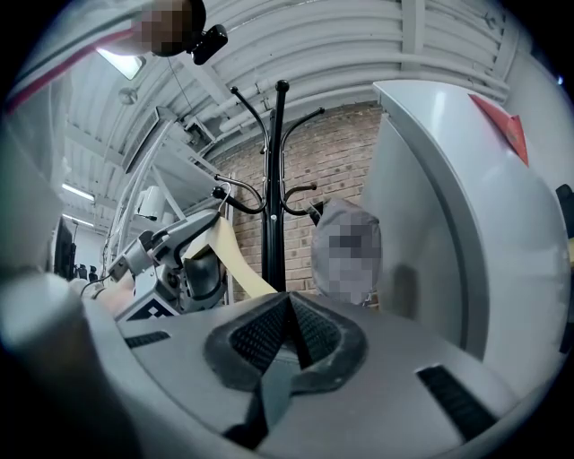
Prompt: Work out how far the spot at pixel (x=296, y=236) is from the spot at pixel (x=311, y=170). (Unit: centimetres) A rough figure will do. Digits only.
Response: 46

Prompt: What's the distance to the spot at pixel (x=322, y=221) from the camera position (centimetres)? A rough figure will do. Digits only.
Response: 22

Prompt: Range to the spot at pixel (x=169, y=190) (centimetres)? A rough figure will do. Digits only.
Response: 85

